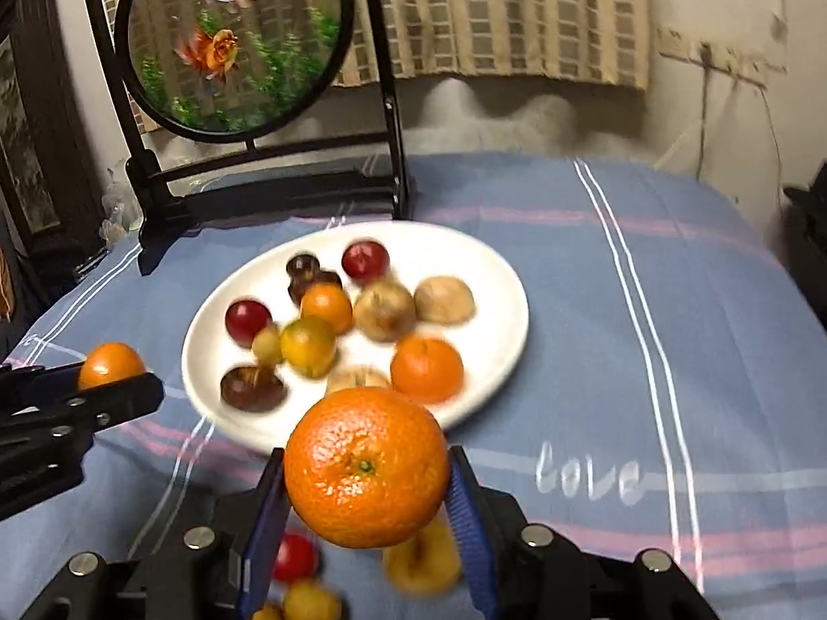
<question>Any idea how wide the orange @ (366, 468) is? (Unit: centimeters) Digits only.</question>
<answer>4.2</answer>
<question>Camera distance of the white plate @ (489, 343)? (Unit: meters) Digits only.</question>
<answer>0.275</answer>
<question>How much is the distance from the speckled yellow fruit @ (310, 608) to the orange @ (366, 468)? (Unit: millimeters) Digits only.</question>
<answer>114</answer>
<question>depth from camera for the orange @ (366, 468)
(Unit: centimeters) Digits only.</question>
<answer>9.4</answer>
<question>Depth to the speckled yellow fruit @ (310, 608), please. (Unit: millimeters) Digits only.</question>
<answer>160</answer>
